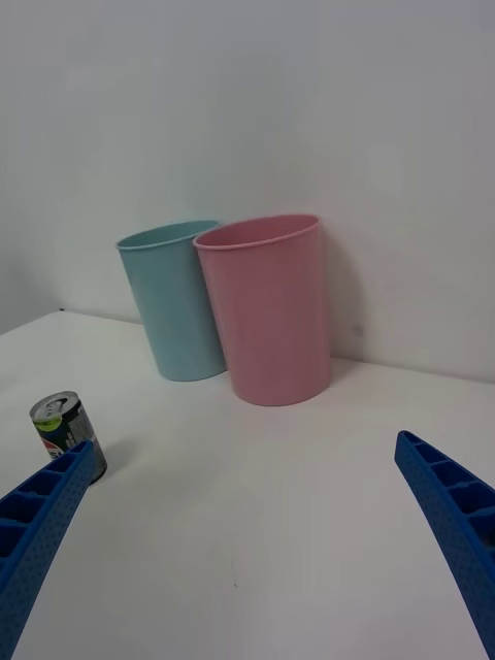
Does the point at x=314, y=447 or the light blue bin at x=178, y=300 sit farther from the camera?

The light blue bin at x=178, y=300 is the farther one.

